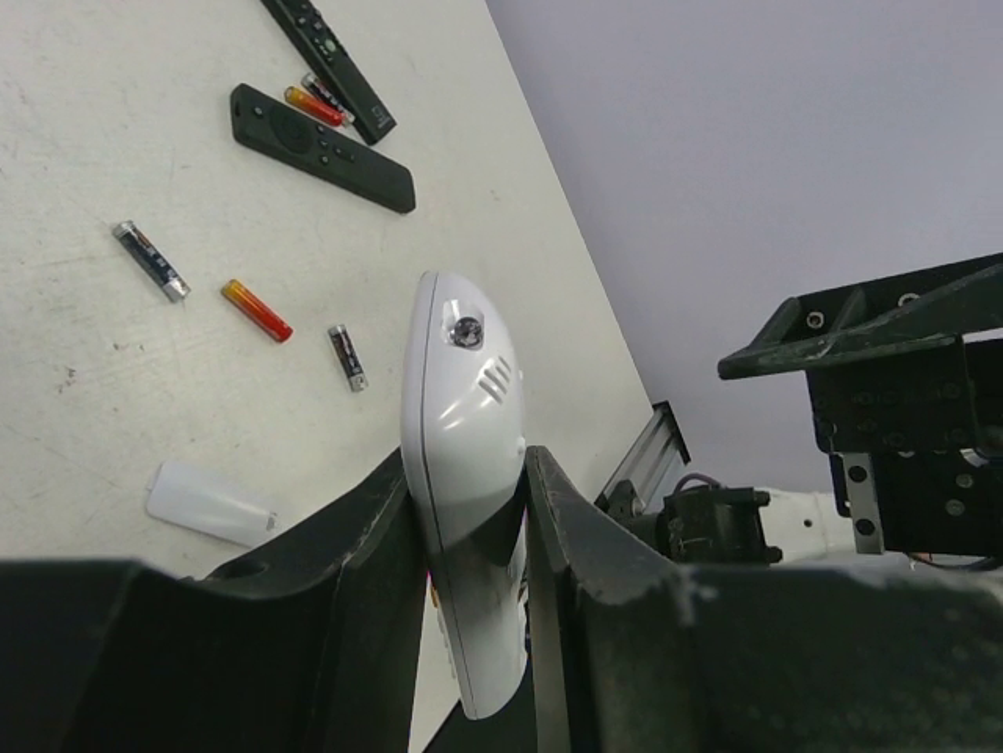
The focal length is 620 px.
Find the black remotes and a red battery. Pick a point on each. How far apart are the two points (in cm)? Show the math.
Black remotes: pixel (322, 145), depth ≈ 41.1 cm
Red battery: pixel (254, 308), depth ≈ 33.8 cm
Offset across the image ≈ 11.9 cm
Depth offset = 41.1 - 33.8 = 7.3 cm
Distance = √(offset across the image² + depth offset²) = √(11.9² + 7.3²) = 14.0 cm
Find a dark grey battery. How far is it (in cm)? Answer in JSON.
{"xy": [151, 259], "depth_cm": 29.6}
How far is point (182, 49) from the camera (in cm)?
35.6
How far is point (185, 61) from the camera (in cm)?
35.6
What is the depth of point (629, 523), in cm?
57.9
